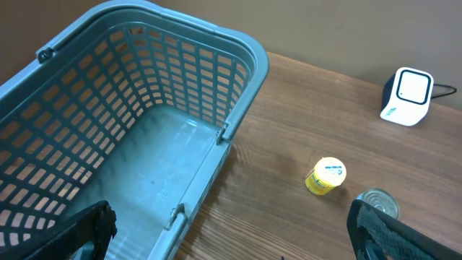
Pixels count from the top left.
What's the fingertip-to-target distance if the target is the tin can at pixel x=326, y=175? 15.6 in
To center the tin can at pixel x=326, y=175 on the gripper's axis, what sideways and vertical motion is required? 7.1 in right and 7.9 in down
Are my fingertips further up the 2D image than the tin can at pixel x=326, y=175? no
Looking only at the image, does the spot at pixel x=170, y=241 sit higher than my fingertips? no
